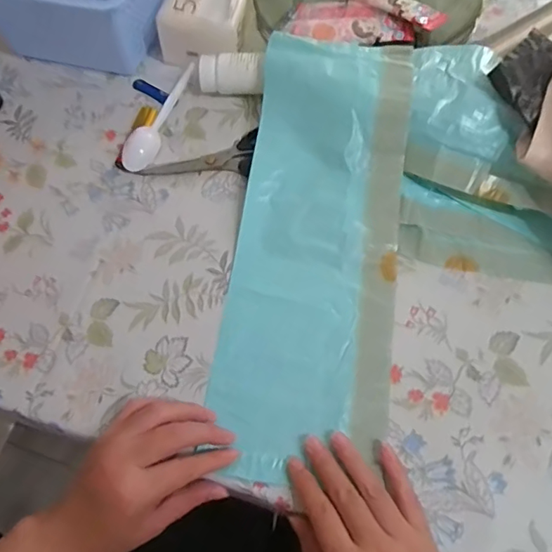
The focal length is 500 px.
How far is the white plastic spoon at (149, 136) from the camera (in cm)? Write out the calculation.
Opposite edges: (190, 63), (134, 172)
Real span across the view ≈ 13.4 cm
Span in pixels = √((190 - 134)² + (172 - 63)²) = 123 px
Distance from the camera = focal length · real span / span in pixels = 500 · 13.4 / 123 = 54.5 cm
